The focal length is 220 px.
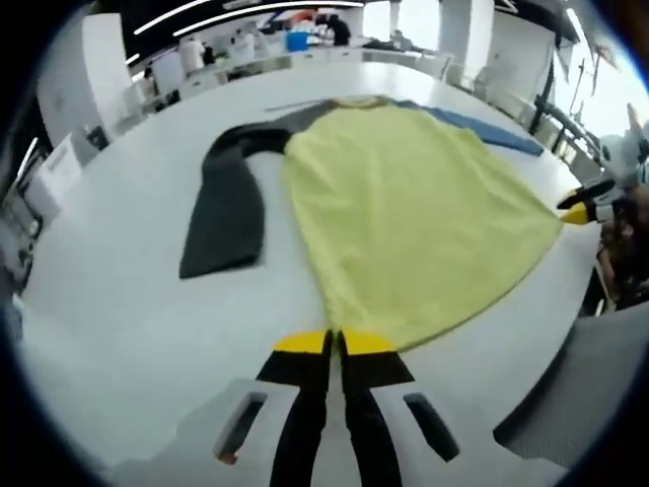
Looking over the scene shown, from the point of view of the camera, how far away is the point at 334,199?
20.7 centimetres

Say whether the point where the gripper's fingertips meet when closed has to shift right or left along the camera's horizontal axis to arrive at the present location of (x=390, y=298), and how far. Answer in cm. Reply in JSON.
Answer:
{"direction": "right", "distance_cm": 4.5}

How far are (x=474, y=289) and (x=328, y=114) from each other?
34.3 cm

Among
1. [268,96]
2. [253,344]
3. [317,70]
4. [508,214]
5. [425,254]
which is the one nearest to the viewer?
[253,344]

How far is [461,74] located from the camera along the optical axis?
7.189ft

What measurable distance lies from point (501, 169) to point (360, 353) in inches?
13.16

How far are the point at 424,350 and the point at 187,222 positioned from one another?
25.4cm

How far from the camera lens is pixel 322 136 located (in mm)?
281

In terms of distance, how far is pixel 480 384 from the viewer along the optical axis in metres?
0.102

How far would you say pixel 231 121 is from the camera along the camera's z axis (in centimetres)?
36.2

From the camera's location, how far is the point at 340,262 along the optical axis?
16.7 centimetres

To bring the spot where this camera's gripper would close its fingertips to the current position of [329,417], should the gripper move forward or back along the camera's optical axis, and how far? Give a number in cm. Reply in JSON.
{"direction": "back", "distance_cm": 2.4}

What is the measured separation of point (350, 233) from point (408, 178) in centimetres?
10.4

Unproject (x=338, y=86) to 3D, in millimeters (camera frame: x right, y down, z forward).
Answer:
(17, -405, 472)

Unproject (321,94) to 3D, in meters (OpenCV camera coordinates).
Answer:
(-0.023, -0.336, 0.423)

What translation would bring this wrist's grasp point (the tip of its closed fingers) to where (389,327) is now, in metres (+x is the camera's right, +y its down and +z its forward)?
(0.042, 0.010, 0.011)

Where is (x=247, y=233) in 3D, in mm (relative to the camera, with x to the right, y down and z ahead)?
(-75, -5, 183)

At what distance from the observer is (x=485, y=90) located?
6.507 ft

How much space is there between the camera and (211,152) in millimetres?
252

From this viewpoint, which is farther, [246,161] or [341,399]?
[246,161]

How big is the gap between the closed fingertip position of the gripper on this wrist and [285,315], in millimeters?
36

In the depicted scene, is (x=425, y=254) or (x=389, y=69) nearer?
(x=425, y=254)

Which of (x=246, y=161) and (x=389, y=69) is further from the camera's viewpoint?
(x=389, y=69)

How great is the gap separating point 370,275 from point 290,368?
99 mm

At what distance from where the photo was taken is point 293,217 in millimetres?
197

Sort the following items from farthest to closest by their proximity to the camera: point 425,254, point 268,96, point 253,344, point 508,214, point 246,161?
point 268,96, point 246,161, point 508,214, point 425,254, point 253,344

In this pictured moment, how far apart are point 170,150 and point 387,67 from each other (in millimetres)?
942
